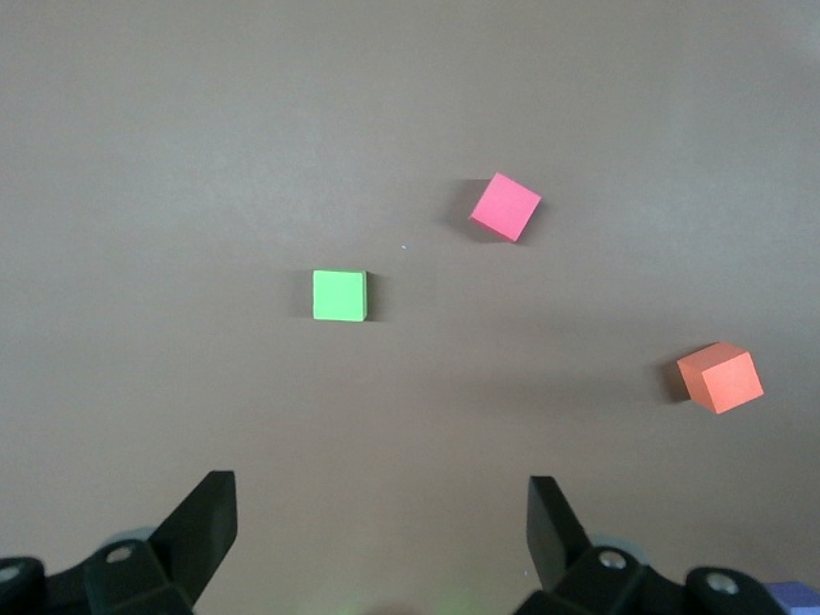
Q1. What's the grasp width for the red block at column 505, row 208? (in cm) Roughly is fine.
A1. approx. 6 cm

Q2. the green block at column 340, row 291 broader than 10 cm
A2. no

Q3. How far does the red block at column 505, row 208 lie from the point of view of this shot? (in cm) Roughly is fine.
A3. approx. 58 cm

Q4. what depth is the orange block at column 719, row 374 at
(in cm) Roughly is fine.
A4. approx. 60 cm

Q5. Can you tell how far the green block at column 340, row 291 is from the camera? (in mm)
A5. approx. 599 mm

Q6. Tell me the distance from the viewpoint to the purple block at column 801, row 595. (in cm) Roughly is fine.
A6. approx. 68 cm

